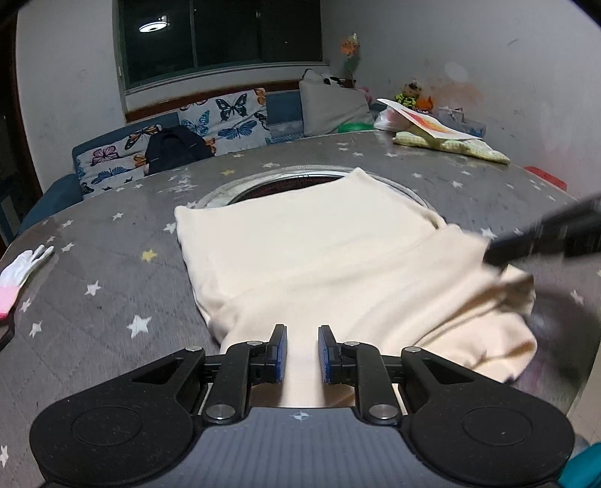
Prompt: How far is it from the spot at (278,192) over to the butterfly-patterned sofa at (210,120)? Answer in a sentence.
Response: From the spot at (278,192) to the butterfly-patterned sofa at (210,120) it is 1.487 m.

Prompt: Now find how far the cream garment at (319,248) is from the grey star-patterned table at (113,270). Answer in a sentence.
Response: Going straight from the grey star-patterned table at (113,270) to the cream garment at (319,248) covers 0.225 m.

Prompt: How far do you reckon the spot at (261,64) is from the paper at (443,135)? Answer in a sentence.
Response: From the spot at (261,64) to the paper at (443,135) it is 2.155 m.

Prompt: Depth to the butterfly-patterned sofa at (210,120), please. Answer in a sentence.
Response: The butterfly-patterned sofa at (210,120) lies at roughly 1.519 m from the camera.

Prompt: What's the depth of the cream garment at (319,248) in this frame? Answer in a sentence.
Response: Along the camera's viewing axis, the cream garment at (319,248) is 0.263 m out.

